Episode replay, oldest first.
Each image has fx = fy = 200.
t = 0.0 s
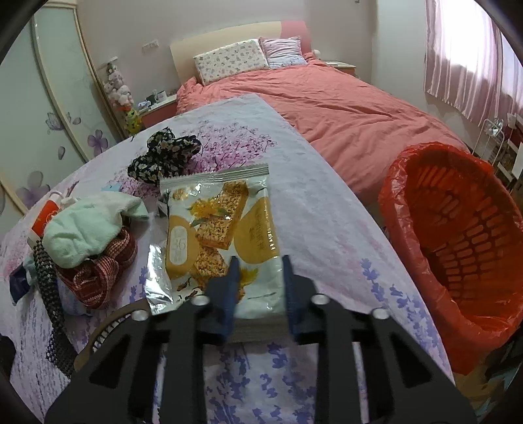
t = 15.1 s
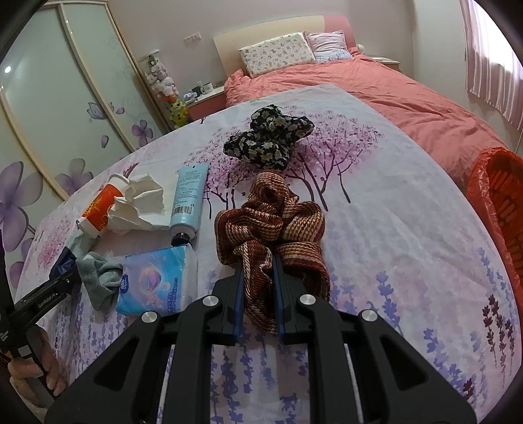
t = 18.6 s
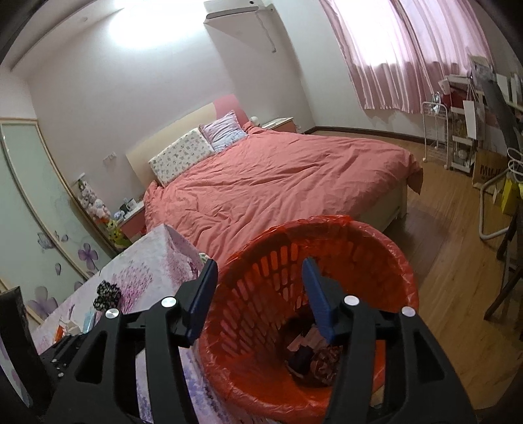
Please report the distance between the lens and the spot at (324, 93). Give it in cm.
223.6
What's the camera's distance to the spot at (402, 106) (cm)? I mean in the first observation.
79.7
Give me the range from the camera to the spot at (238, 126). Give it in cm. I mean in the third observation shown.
207.7
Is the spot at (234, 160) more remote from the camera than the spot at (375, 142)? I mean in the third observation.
Yes.
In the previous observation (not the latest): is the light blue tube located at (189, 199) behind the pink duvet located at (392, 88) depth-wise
No.
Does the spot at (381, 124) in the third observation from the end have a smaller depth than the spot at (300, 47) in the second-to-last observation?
Yes.
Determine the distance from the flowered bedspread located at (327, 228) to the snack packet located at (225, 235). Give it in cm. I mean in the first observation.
6.7
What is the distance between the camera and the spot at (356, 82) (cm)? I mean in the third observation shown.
168.7
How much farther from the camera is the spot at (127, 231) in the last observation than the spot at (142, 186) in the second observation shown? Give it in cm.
156.7
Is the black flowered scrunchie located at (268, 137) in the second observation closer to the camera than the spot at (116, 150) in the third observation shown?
Yes.
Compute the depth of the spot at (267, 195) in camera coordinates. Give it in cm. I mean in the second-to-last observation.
13.1
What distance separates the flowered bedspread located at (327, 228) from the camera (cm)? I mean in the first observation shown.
13.1
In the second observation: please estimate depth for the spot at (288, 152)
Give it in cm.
18.1
